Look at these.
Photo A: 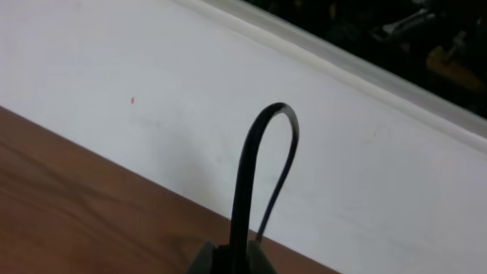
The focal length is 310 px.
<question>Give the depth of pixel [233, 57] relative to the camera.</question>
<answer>approx. 44.0 centimetres</answer>
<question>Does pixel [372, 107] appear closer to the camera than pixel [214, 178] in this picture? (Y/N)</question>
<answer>Y</answer>
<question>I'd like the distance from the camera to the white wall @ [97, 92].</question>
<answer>approx. 53.3 centimetres</answer>
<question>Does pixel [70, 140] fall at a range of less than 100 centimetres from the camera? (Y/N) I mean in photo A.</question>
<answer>Y</answer>
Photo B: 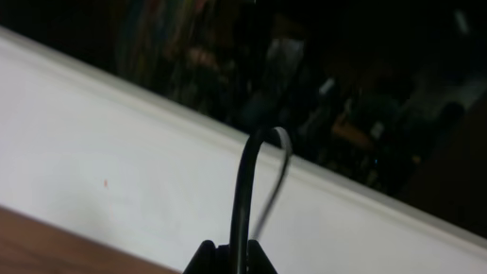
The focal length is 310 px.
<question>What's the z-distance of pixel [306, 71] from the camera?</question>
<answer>approx. 63.0 centimetres</answer>
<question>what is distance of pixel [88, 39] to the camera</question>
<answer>approx. 60.7 centimetres</answer>
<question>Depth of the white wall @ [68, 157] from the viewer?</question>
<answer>approx. 62.1 centimetres</answer>
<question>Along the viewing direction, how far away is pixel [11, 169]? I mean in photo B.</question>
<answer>approx. 63.2 centimetres</answer>
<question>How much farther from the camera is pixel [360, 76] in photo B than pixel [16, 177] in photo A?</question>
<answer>11.9 centimetres</answer>
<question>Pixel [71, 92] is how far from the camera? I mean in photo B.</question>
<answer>approx. 57.0 centimetres</answer>
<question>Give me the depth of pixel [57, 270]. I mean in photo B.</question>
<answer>approx. 60.2 centimetres</answer>
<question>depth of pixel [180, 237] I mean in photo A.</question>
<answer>approx. 55.0 centimetres</answer>
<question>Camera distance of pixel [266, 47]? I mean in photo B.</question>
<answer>approx. 61.4 centimetres</answer>
